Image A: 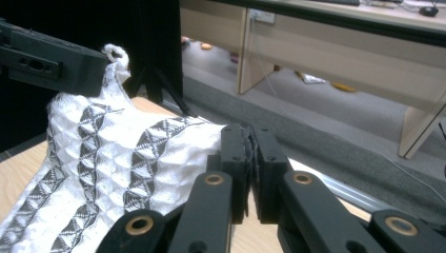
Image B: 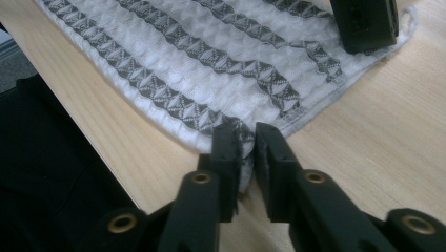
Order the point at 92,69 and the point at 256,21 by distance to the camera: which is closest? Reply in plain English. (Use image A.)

It looks like the point at 92,69 is nearer.

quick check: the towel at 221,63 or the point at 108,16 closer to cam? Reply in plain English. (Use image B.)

It looks like the towel at 221,63 is nearer.

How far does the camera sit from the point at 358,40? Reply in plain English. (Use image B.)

It's about 0.132 m away.

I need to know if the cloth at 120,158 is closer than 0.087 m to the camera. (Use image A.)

No.

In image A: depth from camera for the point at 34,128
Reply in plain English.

Its depth is about 1.091 m.

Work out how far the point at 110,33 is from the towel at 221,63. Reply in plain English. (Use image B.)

About 0.082 m.

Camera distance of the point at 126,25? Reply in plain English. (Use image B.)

Depth: 0.157 m.

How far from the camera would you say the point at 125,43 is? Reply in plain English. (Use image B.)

The point at 125,43 sits about 0.149 m away.

